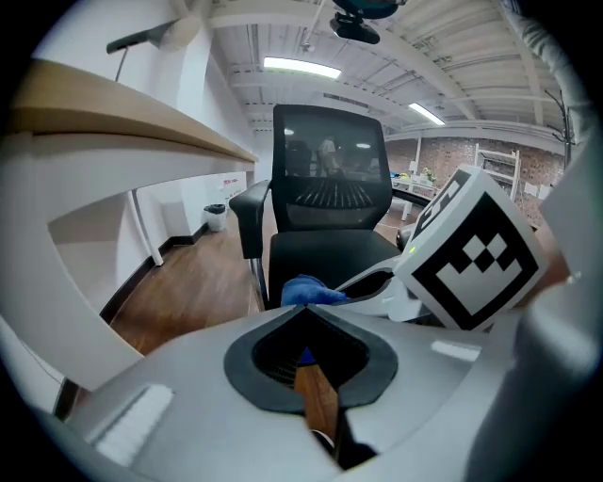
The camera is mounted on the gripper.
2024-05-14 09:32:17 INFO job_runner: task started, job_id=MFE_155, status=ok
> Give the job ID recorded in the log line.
The job ID is MFE_155.
> Pixel (352, 205) vs pixel (210, 258), which is nearer the lens?
Pixel (352, 205) sits closer.
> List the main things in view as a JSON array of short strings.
["office chair", "blue cloth-like item", "black-and-white square marker", "desk", "trash bin", "ceiling lights", "brick wall", "wood floor", "gripper"]
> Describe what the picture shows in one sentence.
A fisheye view from a gripper shows a black mesh-backed office chair with a blue item near its seat, beside a desk in a room with a wood floor and white ceiling.
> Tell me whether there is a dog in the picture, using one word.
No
> What's the camera depth reading for pixel (258, 149)? I need it in inches.
The depth is 175 in.
> Would you say the chair at (324, 249) or pixel (266, 121) is farther from the camera?
Looks like pixel (266, 121).
